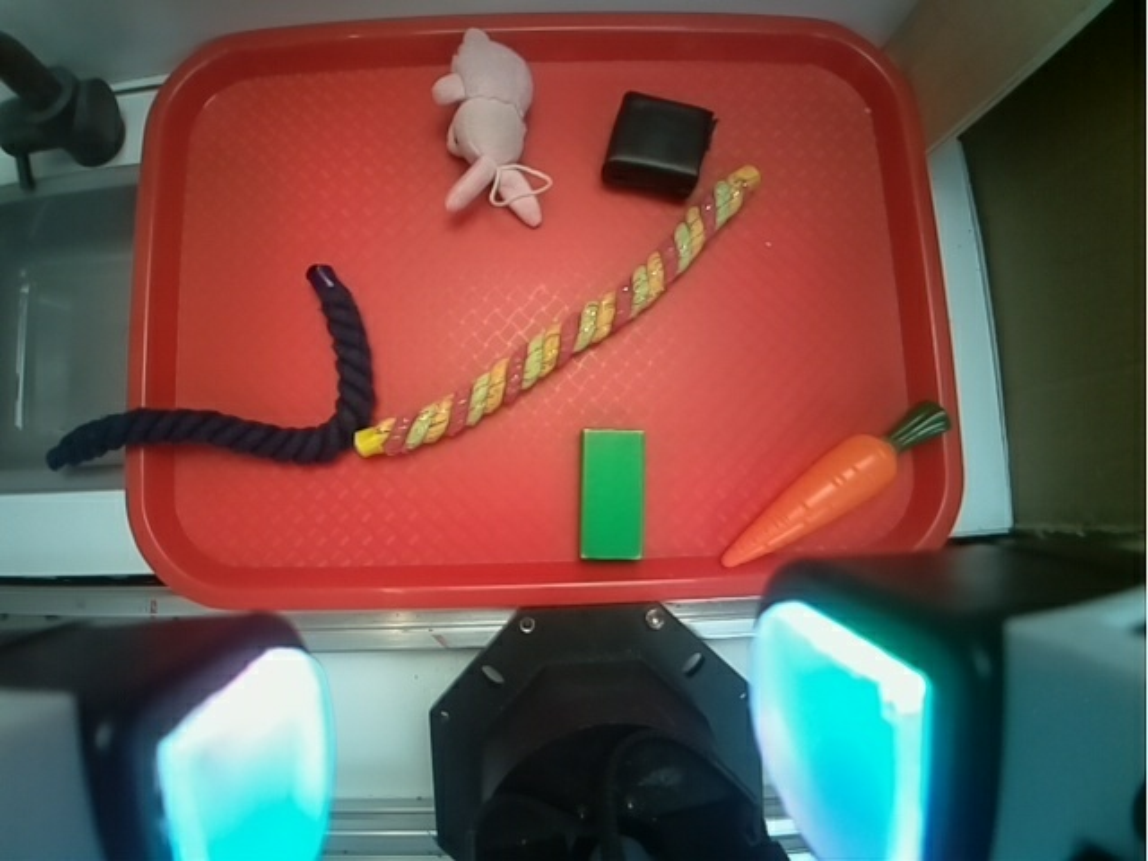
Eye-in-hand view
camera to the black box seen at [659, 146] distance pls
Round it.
about 29 centimetres
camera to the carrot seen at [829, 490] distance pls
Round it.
about 27 centimetres
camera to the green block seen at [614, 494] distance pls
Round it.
about 28 centimetres
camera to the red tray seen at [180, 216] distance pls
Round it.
about 30 centimetres
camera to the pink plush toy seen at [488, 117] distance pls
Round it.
about 29 centimetres
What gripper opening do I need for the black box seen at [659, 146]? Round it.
about 5 centimetres
